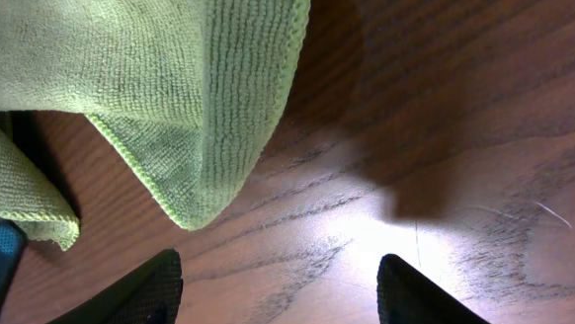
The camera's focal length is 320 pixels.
<question>Let me know whether pixel (125, 311) is farther from the camera than 10 cm.
(1) No
(2) Yes</question>
<answer>1</answer>
<question>Need the closer of pixel (55, 120) and pixel (396, 184) to the camera.
(1) pixel (55, 120)
(2) pixel (396, 184)</question>
<answer>2</answer>
<question>So how far away from us is pixel (442, 225) in this picture?
(1) 7 cm
(2) 11 cm
(3) 5 cm</question>
<answer>2</answer>
<question>Could you estimate how far pixel (462, 269) is from the camera?
(1) 6 cm
(2) 21 cm
(3) 11 cm</question>
<answer>3</answer>
